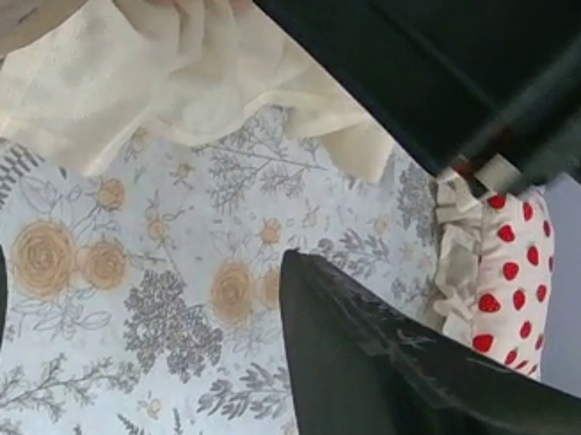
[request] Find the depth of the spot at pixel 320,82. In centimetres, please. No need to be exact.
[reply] 36 centimetres
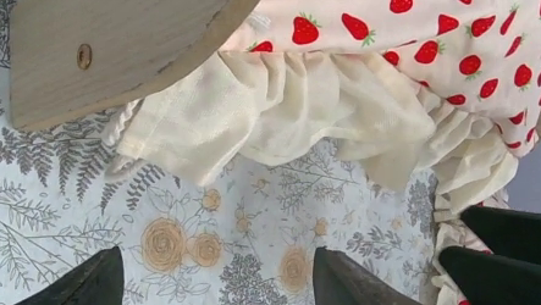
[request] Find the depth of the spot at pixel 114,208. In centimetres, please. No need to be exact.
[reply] 35 centimetres
